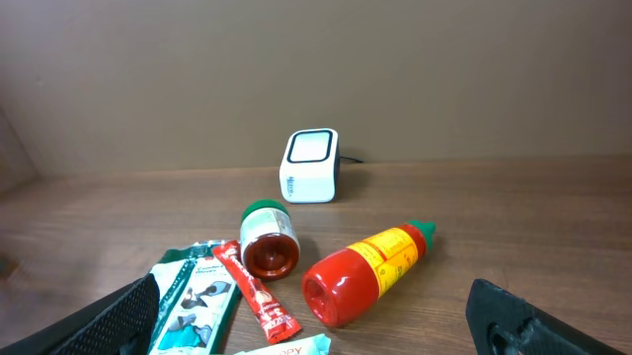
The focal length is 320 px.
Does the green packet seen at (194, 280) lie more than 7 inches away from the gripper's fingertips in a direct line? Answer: Yes
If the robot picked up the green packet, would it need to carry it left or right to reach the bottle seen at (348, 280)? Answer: Right
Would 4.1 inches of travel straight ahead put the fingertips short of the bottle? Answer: Yes
